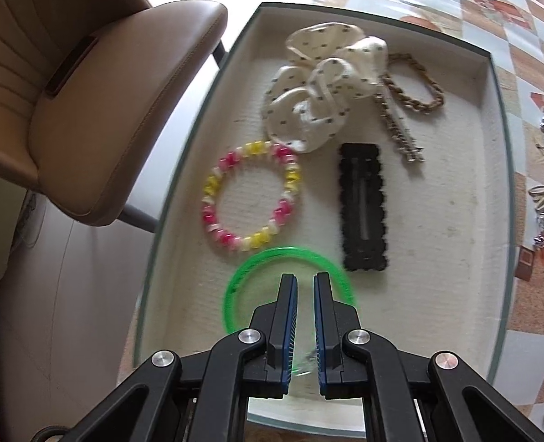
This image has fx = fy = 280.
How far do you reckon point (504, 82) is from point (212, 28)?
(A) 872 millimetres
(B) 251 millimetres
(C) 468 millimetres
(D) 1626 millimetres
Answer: (C) 468 millimetres
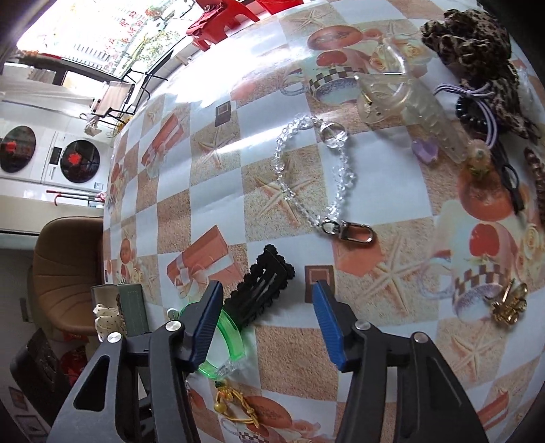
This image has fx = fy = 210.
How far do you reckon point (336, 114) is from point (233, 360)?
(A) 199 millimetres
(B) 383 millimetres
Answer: (A) 199 millimetres
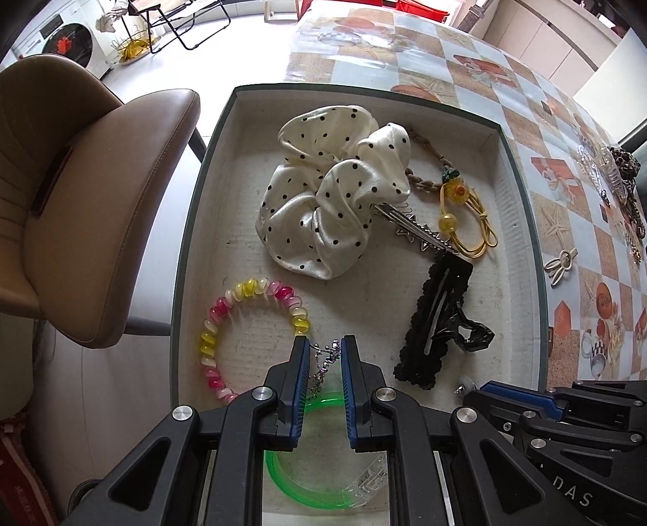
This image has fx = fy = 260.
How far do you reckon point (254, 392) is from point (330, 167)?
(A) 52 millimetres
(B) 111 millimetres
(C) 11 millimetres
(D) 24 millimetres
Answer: (B) 111 millimetres
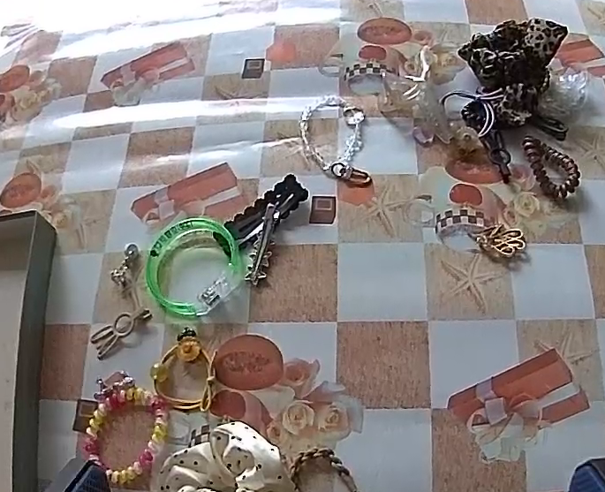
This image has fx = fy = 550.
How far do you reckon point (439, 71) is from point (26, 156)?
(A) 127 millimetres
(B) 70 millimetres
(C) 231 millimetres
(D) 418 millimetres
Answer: (D) 418 millimetres
